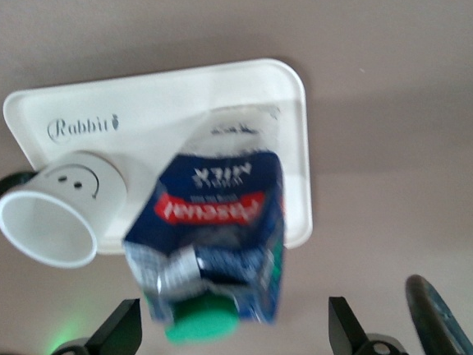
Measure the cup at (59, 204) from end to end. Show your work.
Actual size: about 11.6 cm
Edges: (31, 256), (87, 153)
Size in pixels = sqrt((87 - 31)^2 + (256 - 153)^2) = 117 px
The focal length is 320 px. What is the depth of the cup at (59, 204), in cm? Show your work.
Distance = focal length * actual size / size in pixels = 320 * 11.6 / 117 = 31.7 cm
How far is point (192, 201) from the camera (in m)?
0.16
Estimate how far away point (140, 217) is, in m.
0.15
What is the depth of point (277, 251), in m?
0.16
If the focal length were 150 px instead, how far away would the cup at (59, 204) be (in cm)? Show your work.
Distance = focal length * actual size / size in pixels = 150 * 11.6 / 117 = 14.9 cm
